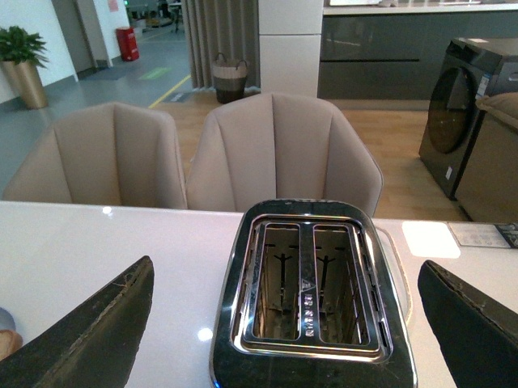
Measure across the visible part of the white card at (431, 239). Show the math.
Real size ≈ 9.6 cm
Edge pixels: (405, 239), (454, 239)
Size in the image = 454 - 405 = 49 px
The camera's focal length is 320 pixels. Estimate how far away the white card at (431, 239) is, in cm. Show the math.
Distance = focal length × real size / size in the image = 320 × 9.6 / 49 = 62.7 cm
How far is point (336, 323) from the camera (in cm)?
42.1
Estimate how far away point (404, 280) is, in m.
0.54
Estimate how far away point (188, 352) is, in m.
0.44
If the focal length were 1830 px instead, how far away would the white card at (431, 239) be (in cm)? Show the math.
Distance = focal length × real size / size in the image = 1830 × 9.6 / 49 = 358.5 cm
